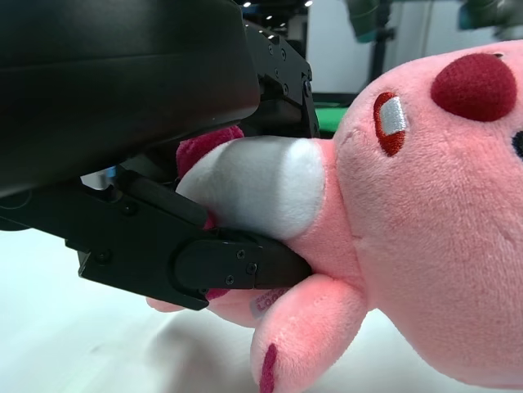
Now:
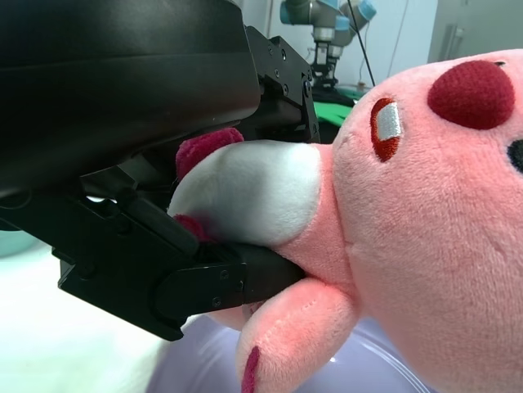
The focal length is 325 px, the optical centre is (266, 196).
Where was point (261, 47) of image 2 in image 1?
on the gripper
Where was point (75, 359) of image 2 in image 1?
out of view
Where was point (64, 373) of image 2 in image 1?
out of view
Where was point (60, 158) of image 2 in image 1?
on the gripper
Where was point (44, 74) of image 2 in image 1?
on the gripper
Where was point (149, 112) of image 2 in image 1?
on the gripper
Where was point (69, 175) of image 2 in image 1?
on the gripper
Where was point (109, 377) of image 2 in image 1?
out of view
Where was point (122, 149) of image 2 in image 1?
on the gripper
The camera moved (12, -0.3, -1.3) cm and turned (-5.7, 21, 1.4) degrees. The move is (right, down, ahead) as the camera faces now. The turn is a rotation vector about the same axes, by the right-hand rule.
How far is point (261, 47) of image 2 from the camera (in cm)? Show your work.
Same point in image 1: it moves with the camera, so can't triangulate
Estimated depth ≈ 10.6 cm
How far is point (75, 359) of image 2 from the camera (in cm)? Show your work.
Same point in image 1: out of view, so can't triangulate
Estimated depth ≈ 21.4 cm
